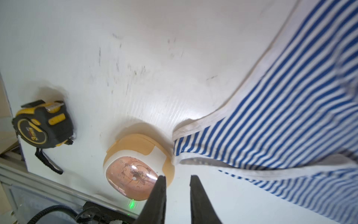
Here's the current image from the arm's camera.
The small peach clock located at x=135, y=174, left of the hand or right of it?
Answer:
left
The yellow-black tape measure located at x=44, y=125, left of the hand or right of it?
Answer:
left
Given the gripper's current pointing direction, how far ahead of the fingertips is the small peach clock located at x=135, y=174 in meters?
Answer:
0.060 m
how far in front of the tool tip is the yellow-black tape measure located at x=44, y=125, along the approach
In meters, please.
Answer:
0.082 m
